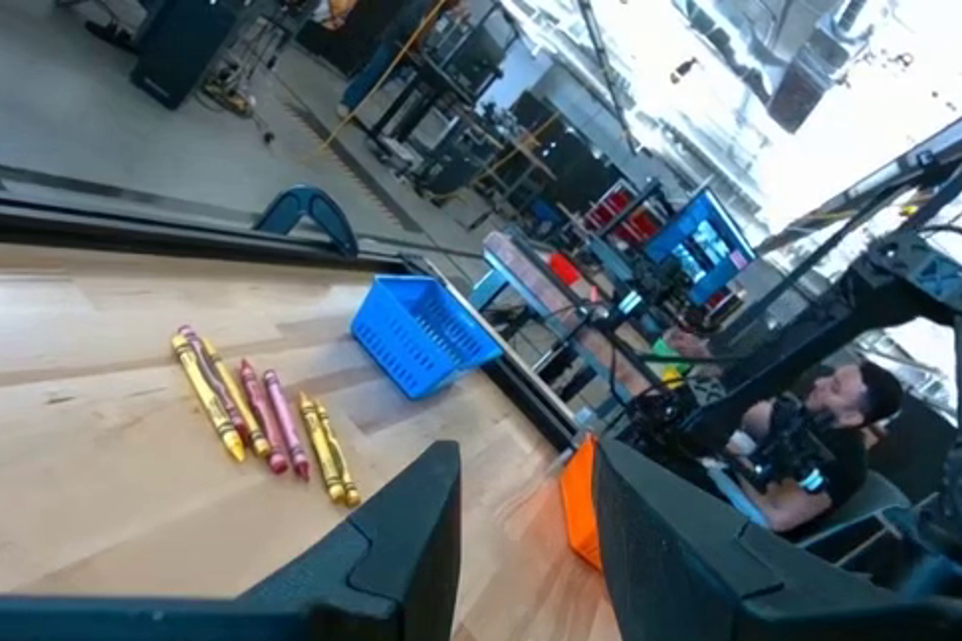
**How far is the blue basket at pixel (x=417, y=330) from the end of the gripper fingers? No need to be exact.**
Around 44 cm.

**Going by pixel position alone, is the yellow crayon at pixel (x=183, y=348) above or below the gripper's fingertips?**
Above.

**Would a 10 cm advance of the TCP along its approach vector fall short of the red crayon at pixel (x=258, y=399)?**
Yes.

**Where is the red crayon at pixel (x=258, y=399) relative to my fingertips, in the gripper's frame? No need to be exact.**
15 cm left; 10 cm down; 27 cm forward.

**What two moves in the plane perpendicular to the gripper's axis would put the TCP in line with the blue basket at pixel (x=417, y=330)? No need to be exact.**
6 cm left; 11 cm down.

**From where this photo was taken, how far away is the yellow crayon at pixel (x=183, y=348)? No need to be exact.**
Around 38 cm.

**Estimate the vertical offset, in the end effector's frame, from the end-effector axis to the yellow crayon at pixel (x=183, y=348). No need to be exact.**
7 cm down.

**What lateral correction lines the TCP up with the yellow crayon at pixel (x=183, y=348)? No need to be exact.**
18 cm left.

